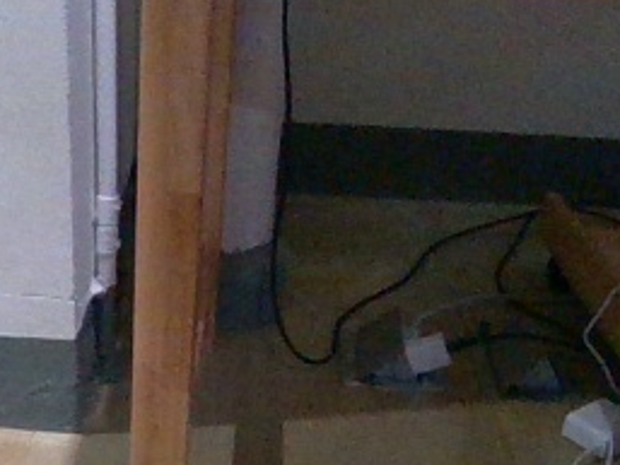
<question>Who's farther from the camera here, pixel column 486, row 352 or pixel column 68, row 454?</question>
<answer>Pixel column 486, row 352</answer>
<question>Who's farther from the camera here, pixel column 616, row 254 or pixel column 32, row 357?</question>
<answer>Pixel column 616, row 254</answer>
<question>Who's farther from the camera here, pixel column 474, row 283 or pixel column 295, row 393?</question>
<answer>Pixel column 474, row 283</answer>
<question>Distance from pixel column 486, row 352 to pixel column 616, row 254? In cm, please.</question>
<answer>18.4cm</answer>
<question>I need the actual distance from pixel column 68, row 454 to pixel column 408, row 393, not the on-screen one. In cm, please.</question>
<answer>38.9cm</answer>
